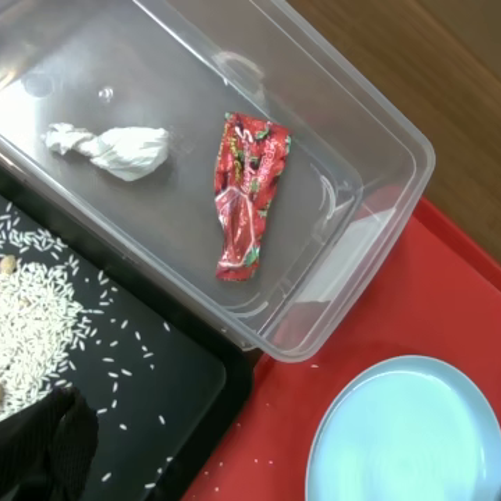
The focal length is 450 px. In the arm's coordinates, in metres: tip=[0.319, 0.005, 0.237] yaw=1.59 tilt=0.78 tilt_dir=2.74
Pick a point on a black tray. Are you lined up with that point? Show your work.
Black tray: pixel (194, 390)
Going straight down, the gripper lands at: (178, 376)
Offset right in the image ≈ 0.012 m
Offset up in the image ≈ -0.010 m
Image right, in the arm's axes = (cos(yaw), sin(yaw)) = (cos(1.59), sin(1.59)) = (-0.019, 1.000)
Image up, in the arm's axes = (-sin(yaw), cos(yaw)) = (-1.000, -0.019)
Move = offset right × image right + offset up × image up = 0.012 × (-0.019, 1.000) + (-0.010) × (-1.000, -0.019) = (0.010, 0.012) m
Target = tip + move = (0.319, 0.005) + (0.010, 0.012) = (0.329, 0.017) m
Distance to move = √(0.010² + 0.012²) = 0.016 m
Lined up (within 0.02 m)? 0.016 < 0.02, so yes
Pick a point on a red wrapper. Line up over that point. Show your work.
Red wrapper: pixel (256, 141)
Going straight down, the gripper lands at: (178, 376)
Offset right in the image ≈ 0.047 m
Offset up in the image ≈ 0.182 m
Image right, in the arm's axes = (cos(yaw), sin(yaw)) = (cos(1.59), sin(1.59)) = (-0.019, 1.000)
Image up, in the arm's axes = (-sin(yaw), cos(yaw)) = (-1.000, -0.019)
Move = offset right × image right + offset up × image up = 0.047 × (-0.019, 1.000) + 0.182 × (-1.000, -0.019) = (-0.183, 0.044) m
Target = tip + move = (0.319, 0.005) + (-0.183, 0.044) = (0.136, 0.049) m
Distance to move = √((-0.183)² + 0.044²) = 0.188 m
Lined up before the move (within 0.02 m)? 0.188 ≥ 0.02, so no
